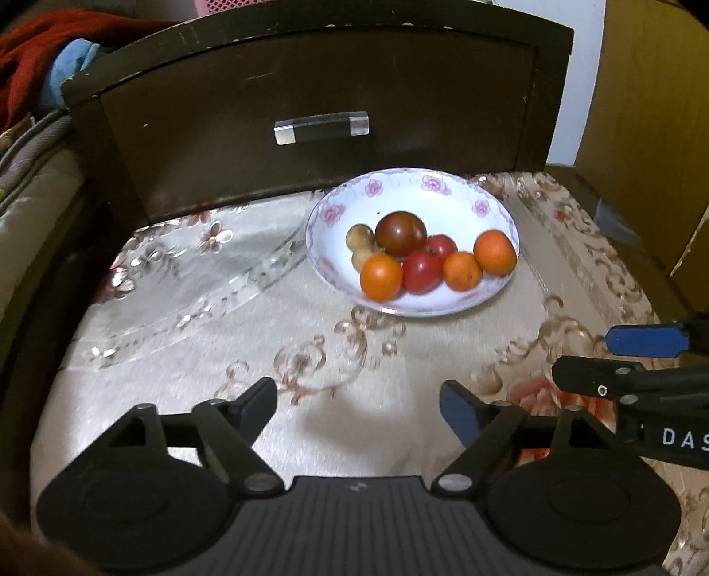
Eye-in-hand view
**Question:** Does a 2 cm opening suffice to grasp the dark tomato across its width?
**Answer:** no

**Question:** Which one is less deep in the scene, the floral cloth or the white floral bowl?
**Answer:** floral cloth

